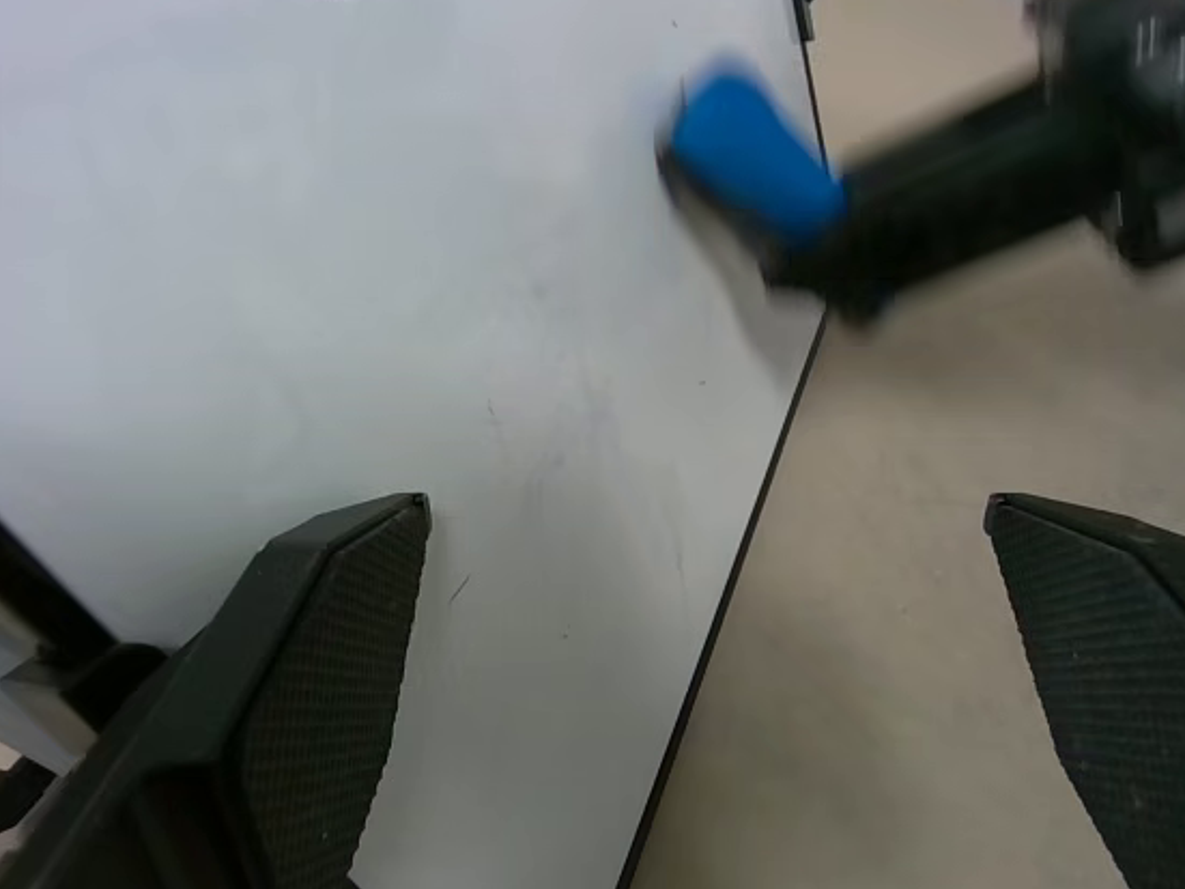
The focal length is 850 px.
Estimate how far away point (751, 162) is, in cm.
16.6
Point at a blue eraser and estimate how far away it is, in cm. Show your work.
Position in the image: (751, 160)
Endpoints: (689, 88), (816, 237)
Span in pixels = √((816 - 689)² + (237 - 88)²) = 196 px
Physical span ≈ 3.9 cm
Distance = focal length · physical span / span in pixels = 850 · 3.9 / 196 = 16.9 cm
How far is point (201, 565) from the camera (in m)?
0.082
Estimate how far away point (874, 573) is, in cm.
21.3
